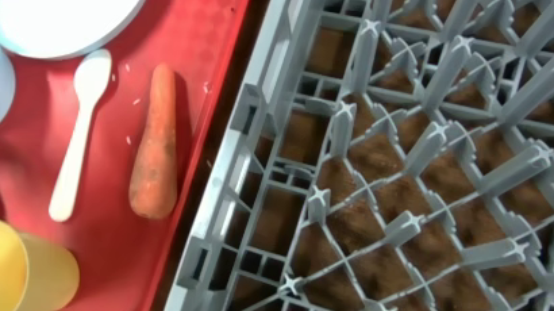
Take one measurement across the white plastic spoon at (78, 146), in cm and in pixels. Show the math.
Actual size ≈ 15.4 cm
Endpoints: (64, 221), (97, 50)
Size in pixels = √((97 - 64)² + (221 - 50)²) = 174 px
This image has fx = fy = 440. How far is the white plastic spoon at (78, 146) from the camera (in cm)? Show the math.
Depth = focal length · actual size / size in pixels = 440 · 15.4 / 174 = 38.9 cm
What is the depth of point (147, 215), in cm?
33.5
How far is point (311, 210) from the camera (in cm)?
27.9
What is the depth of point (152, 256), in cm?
35.5
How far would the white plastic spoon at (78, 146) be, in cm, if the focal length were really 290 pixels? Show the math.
Depth = focal length · actual size / size in pixels = 290 · 15.4 / 174 = 25.7 cm
